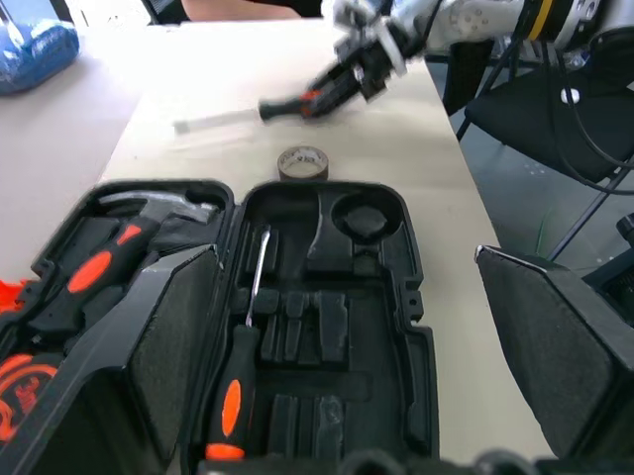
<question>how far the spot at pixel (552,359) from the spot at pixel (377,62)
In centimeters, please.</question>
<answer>approximately 39.8 centimeters</answer>
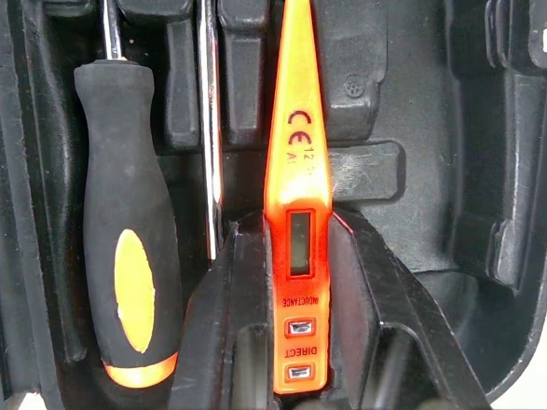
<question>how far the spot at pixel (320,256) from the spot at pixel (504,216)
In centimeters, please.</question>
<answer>approximately 5.9 centimeters</answer>
